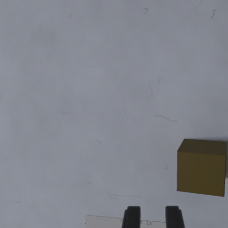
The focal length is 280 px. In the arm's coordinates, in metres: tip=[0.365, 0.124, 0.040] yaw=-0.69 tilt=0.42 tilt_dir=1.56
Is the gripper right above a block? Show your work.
Block: at (202, 167)
Where the gripper would land: (179, 157)
Offset right in the picture ≈ 0.017 m
Offset up in the picture ≈ -0.007 m
Picture right, in the arm's axes = (cos(yaw), sin(yaw)) = (cos(-0.69), sin(-0.69)) = (0.771, -0.637)
Picture up, in the arm's axes = (-sin(yaw), cos(yaw)) = (0.637, 0.771)
Move = offset right · picture right + offset up · picture up = 0.017 · (0.771, -0.637) + (-0.007) · (0.637, 0.771) = (0.009, -0.016) m
Target = tip + move = (0.365, 0.124) + (0.009, -0.016) = (0.374, 0.108) m
Distance to move = √(0.009² + (-0.016)²) = 0.018 m
Lined up (within 0.02 m)? 0.018 < 0.02, so yes
